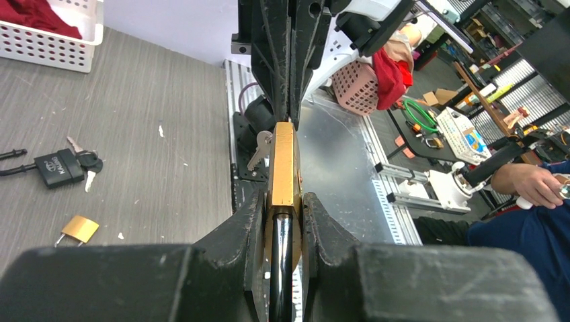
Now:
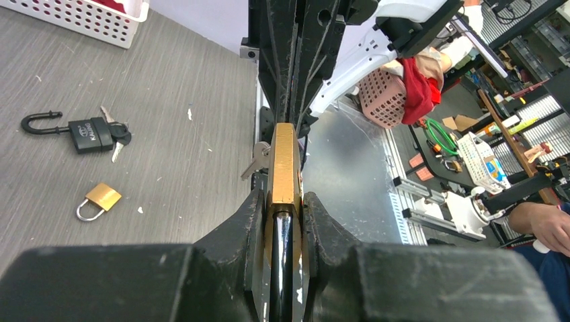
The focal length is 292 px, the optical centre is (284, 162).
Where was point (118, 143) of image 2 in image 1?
[90, 171]
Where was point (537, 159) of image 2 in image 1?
[516, 124]
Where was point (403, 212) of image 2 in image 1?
[388, 197]
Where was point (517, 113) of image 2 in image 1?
[494, 80]
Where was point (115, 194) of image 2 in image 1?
[93, 224]
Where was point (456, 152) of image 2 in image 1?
[436, 129]
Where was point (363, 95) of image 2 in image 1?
[336, 86]
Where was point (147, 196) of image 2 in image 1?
[126, 221]
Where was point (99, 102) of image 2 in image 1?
[64, 132]
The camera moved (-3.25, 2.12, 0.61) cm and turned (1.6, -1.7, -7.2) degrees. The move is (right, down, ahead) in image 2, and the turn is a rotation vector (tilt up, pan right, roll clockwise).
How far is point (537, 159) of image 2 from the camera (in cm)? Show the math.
In image 1: (516, 124)
Lens distortion: small
With the camera's turn undone = (516, 124) rotated by (-1.6, 1.7, 7.2) degrees = (533, 162)
Parallax in x = 533 - 537 = -4 px, too small to triangulate
Estimated depth ≈ 238.0 cm
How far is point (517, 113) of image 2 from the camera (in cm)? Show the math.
In image 1: (494, 80)
Lens distortion: small
With the camera's turn undone = (494, 80) rotated by (-1.6, 1.7, 7.2) degrees = (514, 115)
Parallax in x = 514 - 517 = -3 px, too small to triangulate
Estimated depth ≈ 266.3 cm
